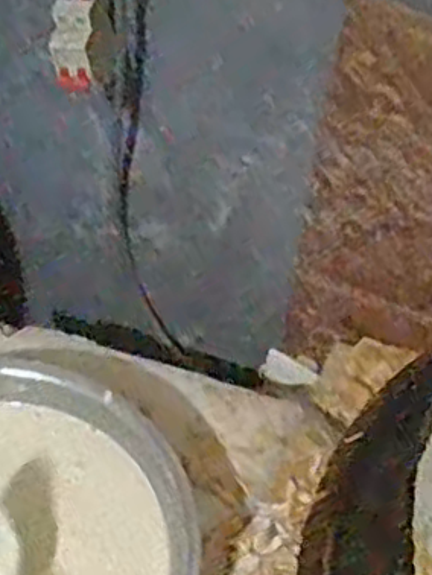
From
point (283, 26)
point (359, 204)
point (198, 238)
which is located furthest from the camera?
point (198, 238)

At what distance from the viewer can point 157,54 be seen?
89.7cm

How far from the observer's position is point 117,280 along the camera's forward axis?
3.869 feet

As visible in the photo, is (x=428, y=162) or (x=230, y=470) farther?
(x=230, y=470)

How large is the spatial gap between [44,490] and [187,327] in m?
0.396

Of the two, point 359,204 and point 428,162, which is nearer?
point 428,162

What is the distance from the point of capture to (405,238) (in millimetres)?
911

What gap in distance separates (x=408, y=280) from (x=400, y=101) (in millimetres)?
223

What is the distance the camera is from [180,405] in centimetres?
96.6

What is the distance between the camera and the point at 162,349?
123.1cm

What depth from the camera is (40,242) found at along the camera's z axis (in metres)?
1.197

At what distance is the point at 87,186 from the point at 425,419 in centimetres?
58.7

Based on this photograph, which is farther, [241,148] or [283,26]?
[241,148]

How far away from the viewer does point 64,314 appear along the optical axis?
4.136 ft

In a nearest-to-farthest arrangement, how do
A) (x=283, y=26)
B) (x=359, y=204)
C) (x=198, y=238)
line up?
(x=283, y=26)
(x=359, y=204)
(x=198, y=238)

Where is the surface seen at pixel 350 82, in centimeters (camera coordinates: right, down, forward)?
(11.6, -17.6, 81.3)

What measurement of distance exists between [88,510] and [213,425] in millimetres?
193

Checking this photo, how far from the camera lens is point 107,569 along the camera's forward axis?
77.6cm

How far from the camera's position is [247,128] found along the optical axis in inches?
36.18

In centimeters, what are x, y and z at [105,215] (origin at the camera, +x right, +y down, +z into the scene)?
(-13.3, -8.6, 110.5)

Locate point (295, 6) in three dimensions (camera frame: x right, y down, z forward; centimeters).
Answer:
(6.6, -23.2, 78.5)

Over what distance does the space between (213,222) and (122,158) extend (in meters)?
0.124

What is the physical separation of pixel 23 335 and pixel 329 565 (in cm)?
56.4
